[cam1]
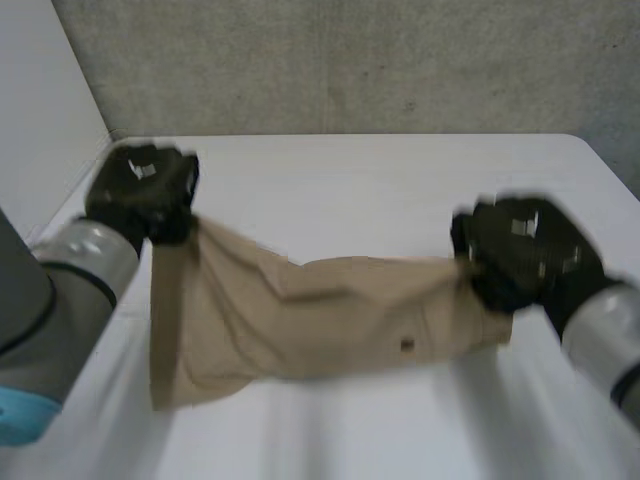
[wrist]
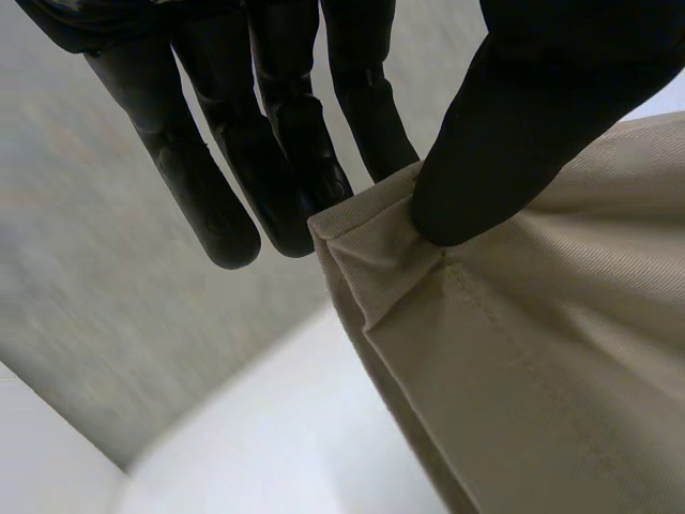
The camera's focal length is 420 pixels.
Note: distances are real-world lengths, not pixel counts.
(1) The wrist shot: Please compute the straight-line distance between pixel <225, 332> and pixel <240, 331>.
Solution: about 2.4 cm
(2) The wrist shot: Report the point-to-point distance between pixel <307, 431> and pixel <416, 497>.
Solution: about 17.7 cm
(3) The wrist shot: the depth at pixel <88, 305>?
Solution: about 62.9 cm
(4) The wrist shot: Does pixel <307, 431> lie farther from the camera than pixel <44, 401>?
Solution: no
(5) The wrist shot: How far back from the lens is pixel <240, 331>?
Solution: about 70.1 cm
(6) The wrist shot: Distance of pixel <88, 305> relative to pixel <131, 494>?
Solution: about 27.9 cm
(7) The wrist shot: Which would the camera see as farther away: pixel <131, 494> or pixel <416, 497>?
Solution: pixel <131, 494>
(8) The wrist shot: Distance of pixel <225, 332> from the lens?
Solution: about 69.4 cm
